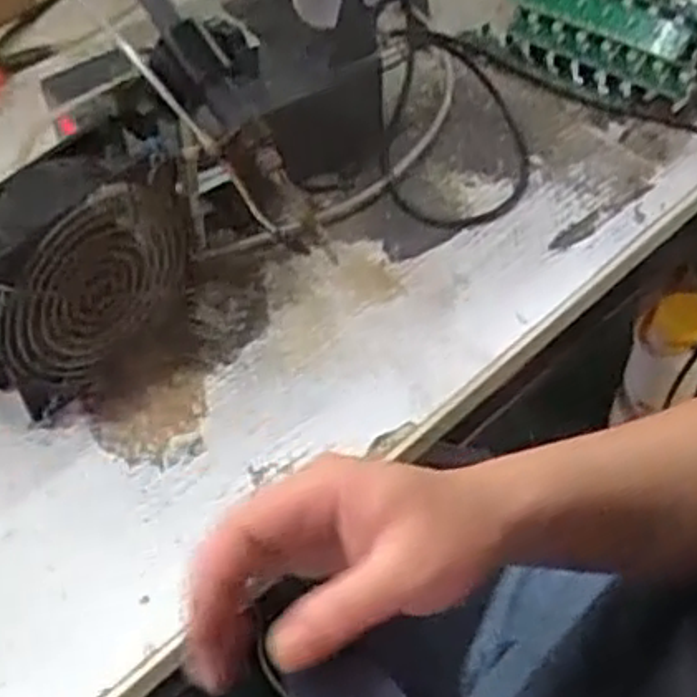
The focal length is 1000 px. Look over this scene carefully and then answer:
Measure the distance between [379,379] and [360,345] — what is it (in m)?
0.027

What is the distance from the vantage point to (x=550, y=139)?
0.650 meters

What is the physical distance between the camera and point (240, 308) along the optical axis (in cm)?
57.9

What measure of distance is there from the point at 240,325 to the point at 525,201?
194mm

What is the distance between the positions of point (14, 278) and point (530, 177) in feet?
1.071

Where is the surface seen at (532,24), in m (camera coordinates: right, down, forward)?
(0.126, -0.223, 0.695)

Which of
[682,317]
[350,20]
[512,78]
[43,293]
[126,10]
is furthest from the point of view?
[682,317]

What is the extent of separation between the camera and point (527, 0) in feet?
2.304

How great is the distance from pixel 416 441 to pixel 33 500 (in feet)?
0.648

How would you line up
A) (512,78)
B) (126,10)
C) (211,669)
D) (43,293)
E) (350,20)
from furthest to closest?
(126,10), (512,78), (350,20), (43,293), (211,669)

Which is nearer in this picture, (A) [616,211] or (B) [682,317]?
(A) [616,211]

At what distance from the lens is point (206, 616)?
369mm

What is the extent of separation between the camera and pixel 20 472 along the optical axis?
20.29 inches

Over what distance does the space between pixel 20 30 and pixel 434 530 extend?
1.716 feet

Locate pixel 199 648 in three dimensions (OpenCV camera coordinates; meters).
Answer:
(-0.055, 0.111, 0.368)

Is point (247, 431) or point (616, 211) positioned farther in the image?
point (616, 211)

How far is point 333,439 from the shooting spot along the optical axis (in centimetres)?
52.4

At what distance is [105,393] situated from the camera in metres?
0.541

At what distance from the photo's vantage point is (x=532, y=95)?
26.50 inches

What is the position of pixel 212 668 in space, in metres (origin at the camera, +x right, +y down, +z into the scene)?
(-0.051, 0.120, 0.372)

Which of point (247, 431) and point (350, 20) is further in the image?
point (350, 20)

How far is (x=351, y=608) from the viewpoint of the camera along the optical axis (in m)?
0.363

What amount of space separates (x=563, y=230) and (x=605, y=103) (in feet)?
0.368
